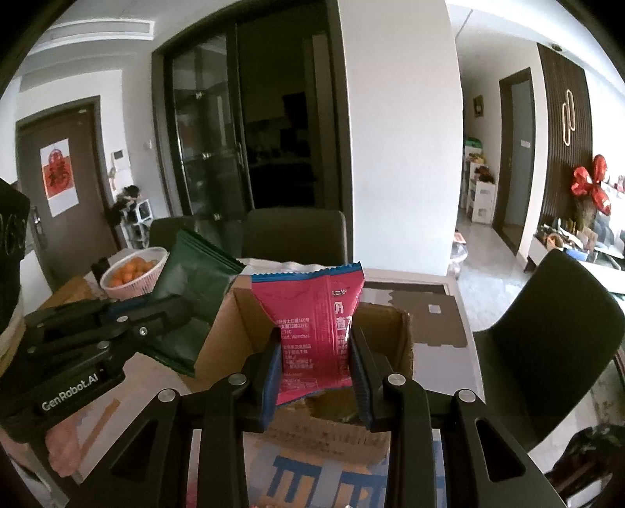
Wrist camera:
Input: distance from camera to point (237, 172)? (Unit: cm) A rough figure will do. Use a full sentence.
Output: From where the picture was taken, point (237, 172) is about 157 cm away.
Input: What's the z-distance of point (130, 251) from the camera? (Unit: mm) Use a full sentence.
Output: Point (130, 251) lies at roughly 947 mm from the camera.
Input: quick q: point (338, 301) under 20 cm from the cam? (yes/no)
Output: yes
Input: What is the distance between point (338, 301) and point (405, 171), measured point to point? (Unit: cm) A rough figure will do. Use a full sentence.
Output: The direct distance between point (338, 301) and point (405, 171) works out to 125 cm.
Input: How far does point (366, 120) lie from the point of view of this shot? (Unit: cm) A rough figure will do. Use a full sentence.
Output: The distance from the camera to point (366, 120) is 106 cm.
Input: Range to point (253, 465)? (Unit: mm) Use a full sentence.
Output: The camera is separated from point (253, 465) by 231 mm.
